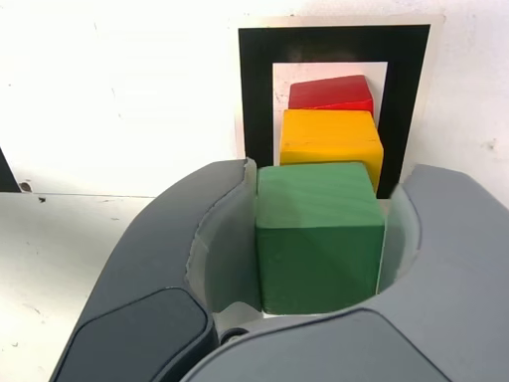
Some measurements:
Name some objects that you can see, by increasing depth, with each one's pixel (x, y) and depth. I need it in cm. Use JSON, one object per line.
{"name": "yellow block", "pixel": [307, 135], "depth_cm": 16.4}
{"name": "red block", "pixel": [351, 93], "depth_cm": 19.2}

